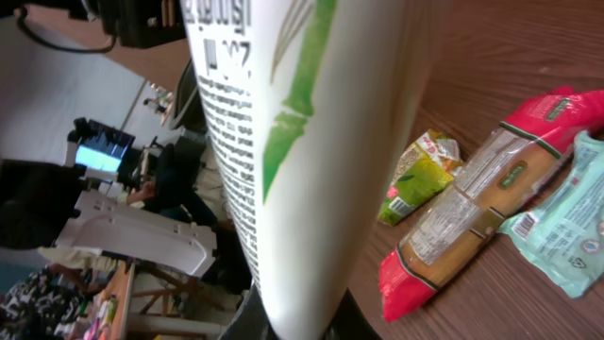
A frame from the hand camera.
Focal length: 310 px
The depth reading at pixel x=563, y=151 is 28.0 centimeters.
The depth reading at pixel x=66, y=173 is 38.6 centimeters.
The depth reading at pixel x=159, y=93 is 416.3 centimeters.
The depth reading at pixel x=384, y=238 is 43.7 centimeters.
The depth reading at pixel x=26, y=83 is 378.5 centimeters.
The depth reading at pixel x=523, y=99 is 35.5 centimeters.
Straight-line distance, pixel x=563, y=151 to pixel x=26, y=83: 516.2 centimeters.
